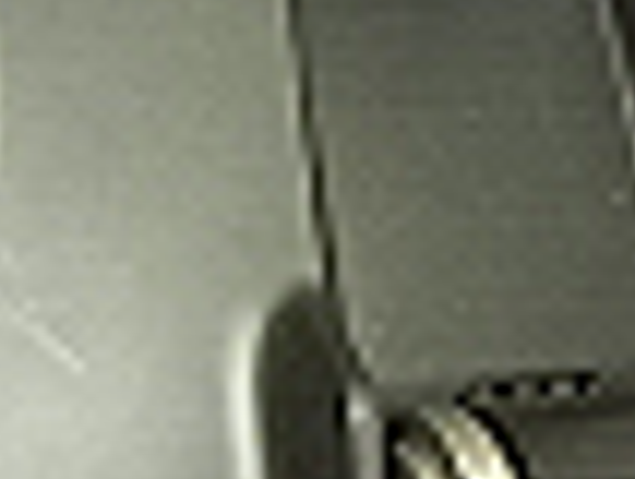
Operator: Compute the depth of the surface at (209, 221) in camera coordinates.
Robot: 42.7 cm
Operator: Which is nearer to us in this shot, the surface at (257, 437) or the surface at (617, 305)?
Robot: the surface at (257, 437)
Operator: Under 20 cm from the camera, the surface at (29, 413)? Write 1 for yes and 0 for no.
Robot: 0
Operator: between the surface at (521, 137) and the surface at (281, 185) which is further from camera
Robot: the surface at (521, 137)
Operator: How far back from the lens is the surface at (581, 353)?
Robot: 47.9 cm
